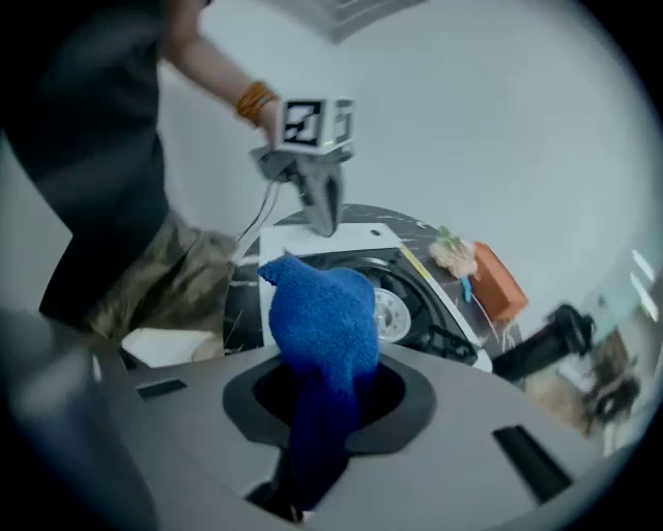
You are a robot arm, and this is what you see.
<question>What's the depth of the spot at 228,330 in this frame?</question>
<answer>~191 millimeters.</answer>
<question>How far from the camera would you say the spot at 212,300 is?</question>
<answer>~202 millimeters.</answer>
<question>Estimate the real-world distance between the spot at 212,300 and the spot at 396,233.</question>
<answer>~509 millimeters.</answer>
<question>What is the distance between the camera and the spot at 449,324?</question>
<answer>~170 millimeters.</answer>
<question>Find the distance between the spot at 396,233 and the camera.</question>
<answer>~486 millimeters.</answer>
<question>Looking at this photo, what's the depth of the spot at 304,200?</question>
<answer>~207 millimeters.</answer>
